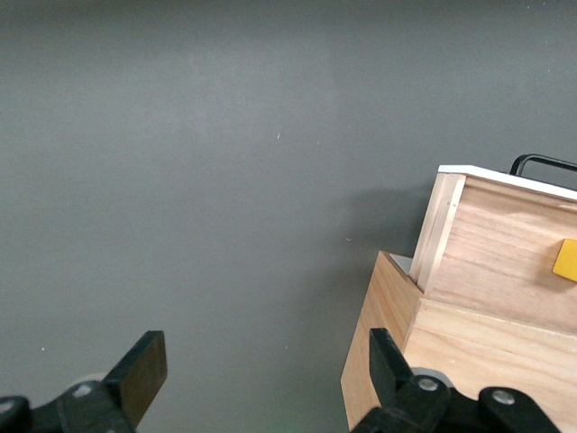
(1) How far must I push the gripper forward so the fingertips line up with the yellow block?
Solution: Approximately 272 mm
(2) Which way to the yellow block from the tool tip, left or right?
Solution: Right
